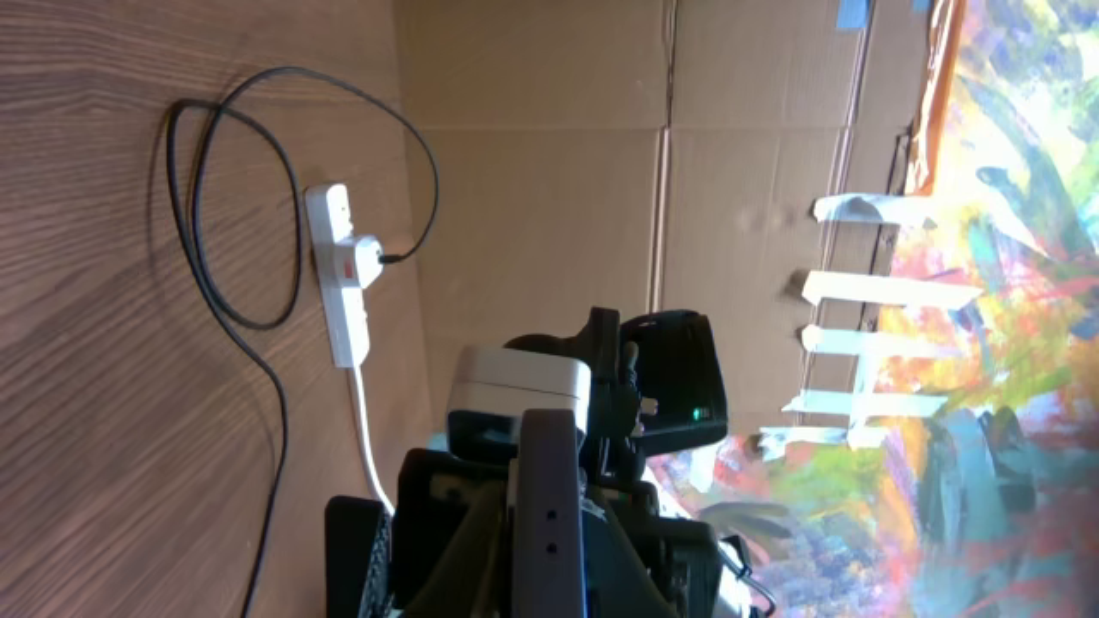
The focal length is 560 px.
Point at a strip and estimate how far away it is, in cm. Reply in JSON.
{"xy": [886, 290], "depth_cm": 103.2}
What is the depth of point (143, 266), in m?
0.347
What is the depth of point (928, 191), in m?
0.953
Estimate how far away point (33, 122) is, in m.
0.275
